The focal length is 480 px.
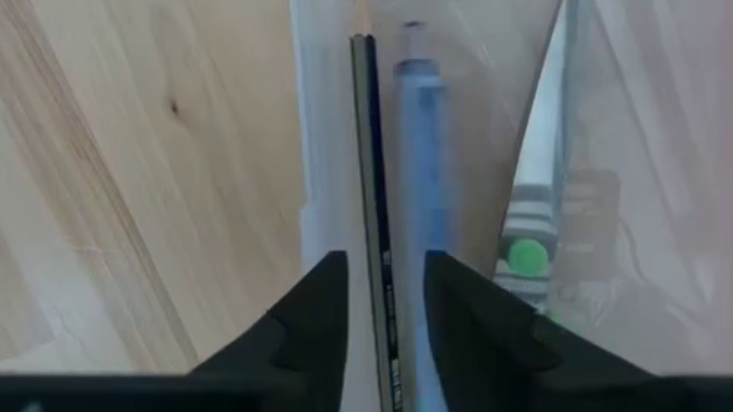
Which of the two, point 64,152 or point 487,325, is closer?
point 487,325

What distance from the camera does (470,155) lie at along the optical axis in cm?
14.1

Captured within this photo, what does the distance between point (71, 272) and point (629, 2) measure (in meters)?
0.188

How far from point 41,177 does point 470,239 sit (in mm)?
139

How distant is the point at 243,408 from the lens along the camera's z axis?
0.037 metres

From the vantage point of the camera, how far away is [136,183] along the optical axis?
0.495 feet

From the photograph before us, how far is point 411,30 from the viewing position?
0.447 feet

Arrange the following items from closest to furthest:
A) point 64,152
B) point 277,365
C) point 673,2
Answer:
point 277,365, point 673,2, point 64,152

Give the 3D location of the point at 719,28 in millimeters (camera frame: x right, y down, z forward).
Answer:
(93, -47, 130)

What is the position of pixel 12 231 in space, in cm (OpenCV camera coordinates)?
(-12.0, 0.9, 15.8)

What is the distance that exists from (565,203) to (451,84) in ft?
0.154

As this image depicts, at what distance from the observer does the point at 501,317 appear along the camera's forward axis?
2.98 inches

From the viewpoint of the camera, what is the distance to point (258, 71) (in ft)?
0.465

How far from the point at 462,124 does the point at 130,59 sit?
102 mm

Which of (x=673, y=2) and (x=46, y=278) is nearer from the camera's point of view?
(x=673, y=2)

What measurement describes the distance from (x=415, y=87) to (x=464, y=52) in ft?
0.058

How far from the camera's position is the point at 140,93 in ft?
0.478

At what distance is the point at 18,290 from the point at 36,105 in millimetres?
64

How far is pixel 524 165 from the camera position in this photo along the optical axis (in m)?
0.132

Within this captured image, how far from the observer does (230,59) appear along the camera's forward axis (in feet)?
0.465

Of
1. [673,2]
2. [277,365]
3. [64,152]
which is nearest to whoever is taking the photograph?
[277,365]

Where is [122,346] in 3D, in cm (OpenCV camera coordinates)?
(-8.3, 4.8, 16.2)

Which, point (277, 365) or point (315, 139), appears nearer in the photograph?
point (277, 365)
